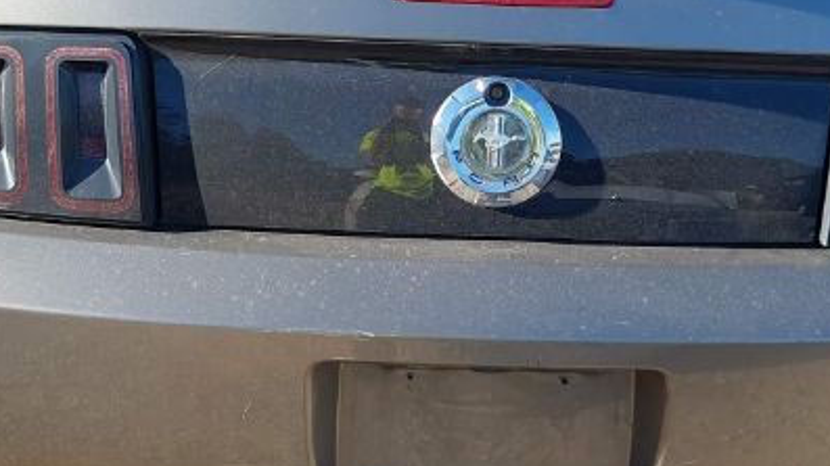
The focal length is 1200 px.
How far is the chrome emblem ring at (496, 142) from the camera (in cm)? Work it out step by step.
Opposite edges: (428, 142), (563, 142)
Actual span ≈ 18.8 cm
Span in pixels = 563 - 428 = 135 px
Distance from the camera = focal length · actual span / span in pixels = 1200 · 18.8 / 135 = 167.1 cm
